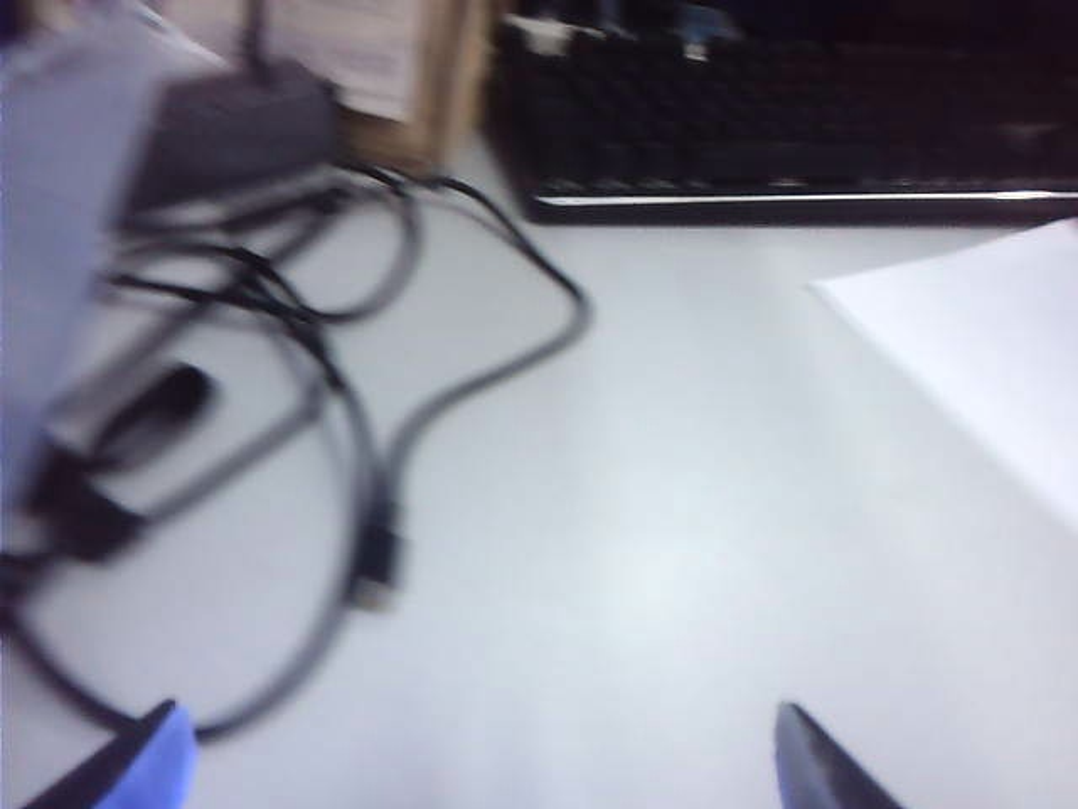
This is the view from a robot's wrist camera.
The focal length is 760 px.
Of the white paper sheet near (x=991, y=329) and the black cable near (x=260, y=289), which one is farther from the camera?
white paper sheet
